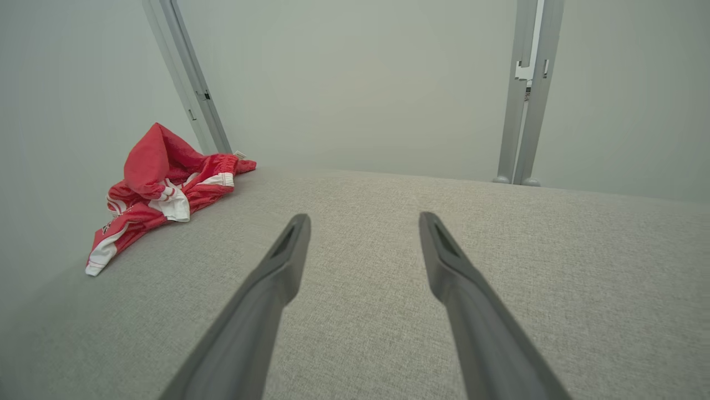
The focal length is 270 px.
The range offset of point (637, 189) beyond point (617, 202) is 8.8 inches.
The depth of point (148, 15) is 29.1 inches.
Of point (569, 329) and point (89, 148), the camera is closer to point (569, 329).
The camera sees point (424, 63) at a depth of 24.7 inches.
The distance from point (569, 329) to point (148, 15) is 43.6 inches.
Point (142, 80) is at a depth of 29.5 inches.
Measured in 3D, the distance from point (142, 80) to point (617, 202) is 42.3 inches.
Point (424, 63) lies at a distance from point (637, 189) of about 21.0 inches.
